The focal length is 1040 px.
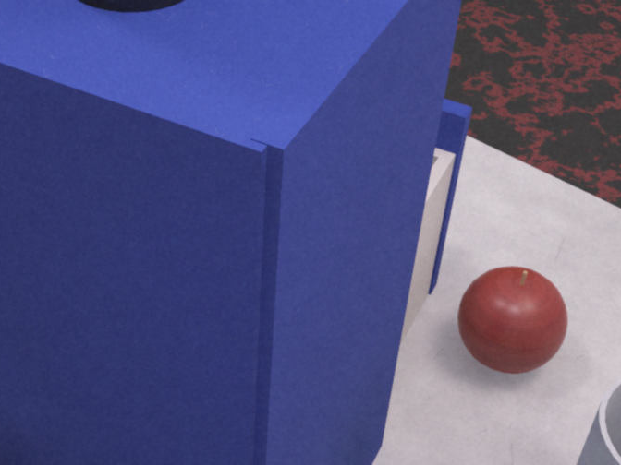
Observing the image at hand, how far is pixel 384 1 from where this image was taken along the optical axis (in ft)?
1.15

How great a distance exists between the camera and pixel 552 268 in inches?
29.80

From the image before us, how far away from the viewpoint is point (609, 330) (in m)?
0.71

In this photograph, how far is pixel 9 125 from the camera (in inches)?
12.84

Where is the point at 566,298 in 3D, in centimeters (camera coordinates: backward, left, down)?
(-73.5, -18.1, 4.7)

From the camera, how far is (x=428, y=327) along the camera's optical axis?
2.315 ft

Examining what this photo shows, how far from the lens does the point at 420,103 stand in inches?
16.58

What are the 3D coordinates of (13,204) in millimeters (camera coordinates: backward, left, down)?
(-350, 99, -9)

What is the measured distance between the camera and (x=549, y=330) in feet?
2.10

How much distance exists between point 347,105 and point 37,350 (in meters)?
0.16

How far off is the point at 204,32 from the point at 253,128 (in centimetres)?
5.2

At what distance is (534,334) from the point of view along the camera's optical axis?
63.8 centimetres

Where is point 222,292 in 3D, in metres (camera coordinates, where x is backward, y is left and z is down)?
(-0.331, 0.028, 0.019)

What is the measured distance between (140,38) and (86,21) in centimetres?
2.0

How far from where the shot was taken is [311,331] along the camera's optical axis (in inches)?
15.07

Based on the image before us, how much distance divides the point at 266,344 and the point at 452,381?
1.152 feet
